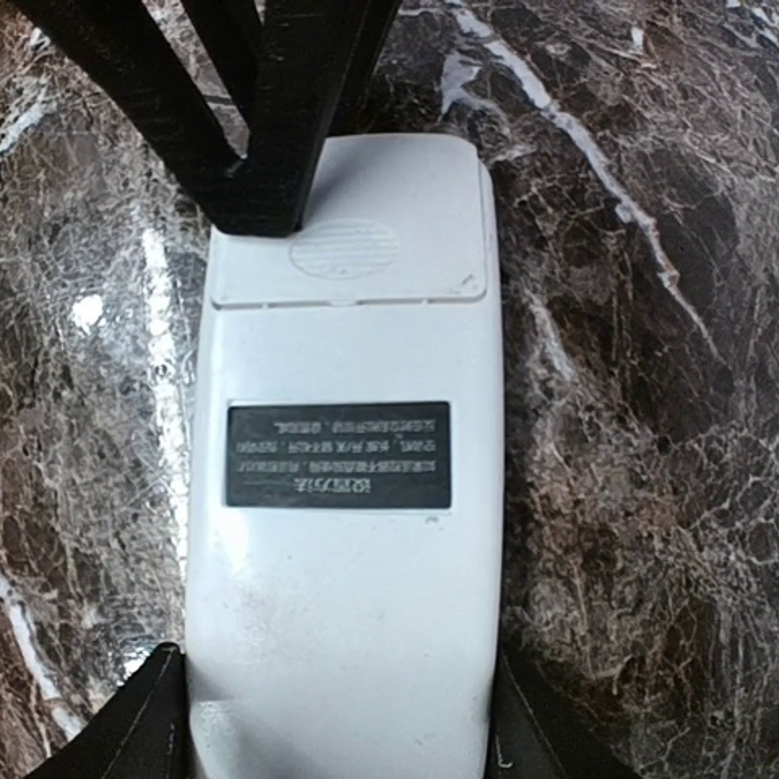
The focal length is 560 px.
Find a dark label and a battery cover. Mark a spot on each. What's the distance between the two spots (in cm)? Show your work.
Dark label: at (336, 455), depth ≈ 8.8 cm
Battery cover: at (349, 260), depth ≈ 9.4 cm
Offset across the image ≈ 3.3 cm
Depth offset = 9.4 − 8.8 = 0.6 cm
Distance = √(offset across the image² + depth offset²) = √(3.3² + 0.6²) = 3.4 cm
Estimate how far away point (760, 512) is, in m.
0.09
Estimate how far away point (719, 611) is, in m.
0.09
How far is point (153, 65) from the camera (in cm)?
7.1
